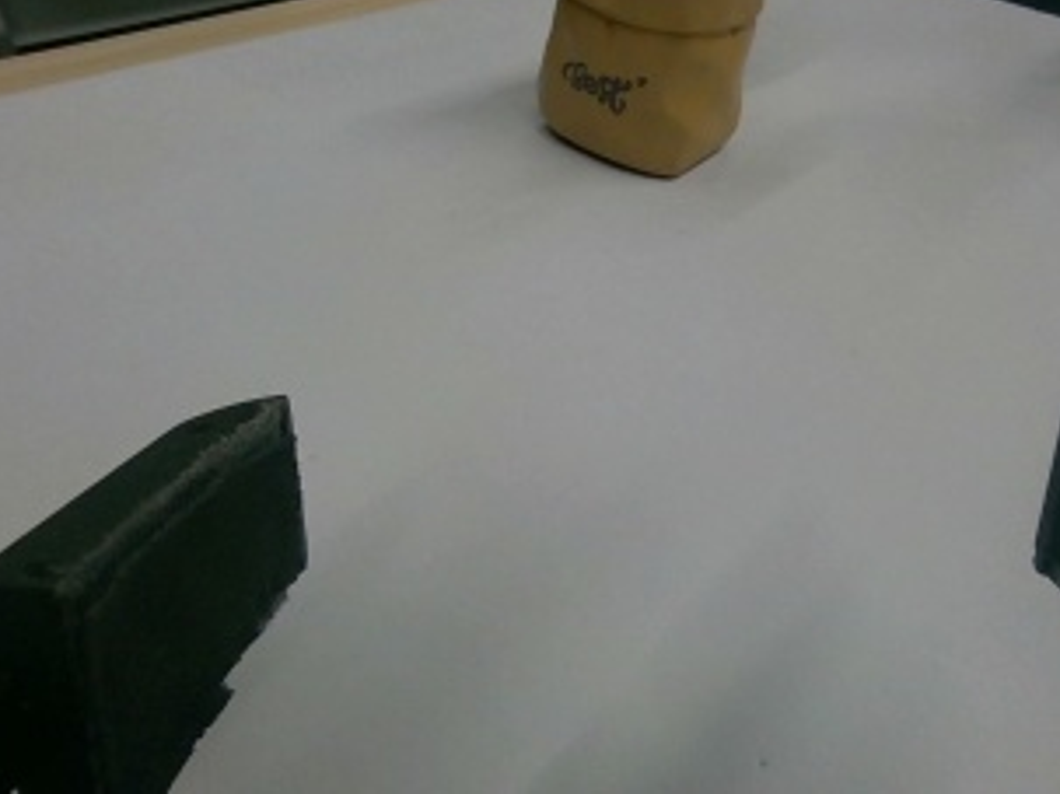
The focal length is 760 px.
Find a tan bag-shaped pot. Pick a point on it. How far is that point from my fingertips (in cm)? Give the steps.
Where the fingertips would meet: pixel (666, 424), depth ≈ 11.4 cm
Tan bag-shaped pot: pixel (648, 33), depth ≈ 27.0 cm
Forward = object depth − fingertip depth = 27.0 − 11.4 = 15.6 cm
Right of the fingertips ≈ 0.7 cm
Down from the fingertips ≈ -12.9 cm
Straight-line distance = √(forward² + right² + down²) = √(15.6² + 0.7² + (-12.9)²) = 20.3 cm
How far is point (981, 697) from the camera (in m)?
0.160
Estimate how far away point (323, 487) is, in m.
0.184
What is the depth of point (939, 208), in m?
0.317
